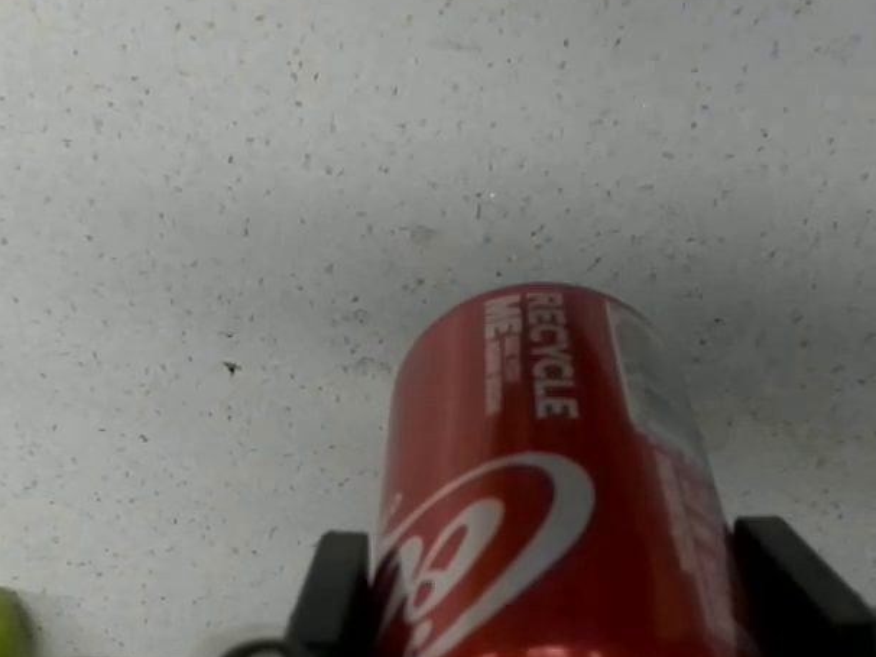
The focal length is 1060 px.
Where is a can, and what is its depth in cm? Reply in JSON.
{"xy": [565, 653], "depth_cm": 12.4}
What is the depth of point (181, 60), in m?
0.399
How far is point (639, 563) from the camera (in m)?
0.135
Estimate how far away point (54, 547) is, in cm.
50.6
